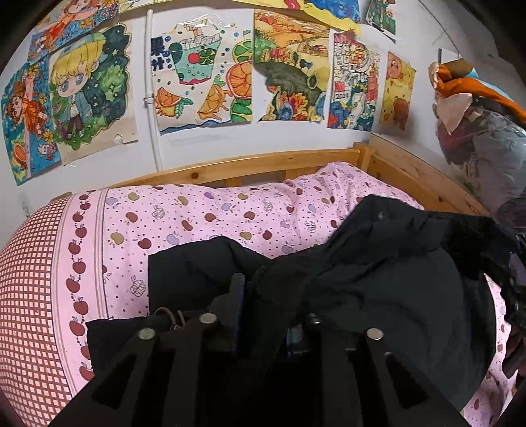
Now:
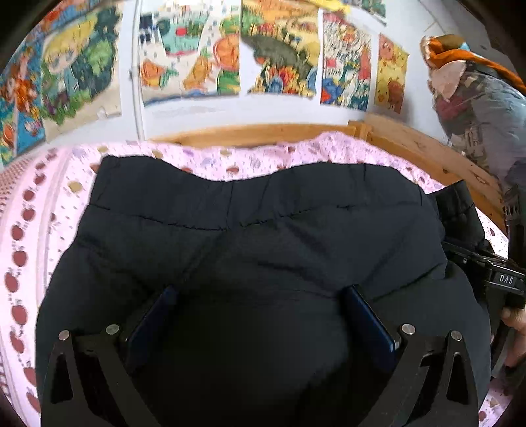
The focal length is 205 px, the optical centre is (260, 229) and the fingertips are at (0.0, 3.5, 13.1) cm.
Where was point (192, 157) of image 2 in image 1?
[213, 201]
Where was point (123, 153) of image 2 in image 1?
[152, 200]
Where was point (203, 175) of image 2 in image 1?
[225, 221]
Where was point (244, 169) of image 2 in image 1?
[259, 214]
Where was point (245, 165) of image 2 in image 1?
[259, 209]
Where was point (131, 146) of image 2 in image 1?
[158, 192]
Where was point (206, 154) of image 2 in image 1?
[226, 197]
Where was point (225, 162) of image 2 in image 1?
[243, 207]
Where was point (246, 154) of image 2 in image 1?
[260, 198]
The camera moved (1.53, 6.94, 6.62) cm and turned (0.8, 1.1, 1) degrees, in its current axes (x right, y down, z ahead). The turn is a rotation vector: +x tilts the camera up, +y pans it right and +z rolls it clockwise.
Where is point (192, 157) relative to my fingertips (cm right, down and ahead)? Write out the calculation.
Same point in image 1: (213, 201)
Lens distortion: too large to triangulate
Depth by eye ~ 28.6 cm
Right of the camera ~ -10.3 cm
Down from the camera ~ -10.9 cm
From the fingertips = (right, down, depth) - fingertips = (-10.3, -10.9, 28.6) - (0.0, 3.5, 13.1) = (-10.3, -14.4, 15.5) cm
If I closed now, would that point be between the fingertips? no
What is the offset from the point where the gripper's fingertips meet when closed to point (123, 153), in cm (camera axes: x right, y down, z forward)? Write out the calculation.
Same point in image 1: (152, 200)
Lens distortion: too large to triangulate
Depth by eye ~ 22.5 cm
Right of the camera ~ -19.1 cm
Down from the camera ~ -10.7 cm
From the fingertips = (right, down, depth) - fingertips = (-19.1, -10.7, 22.5) - (0.0, 3.5, 13.1) = (-19.1, -14.2, 9.4) cm
If I closed now, would that point be between the fingertips? no
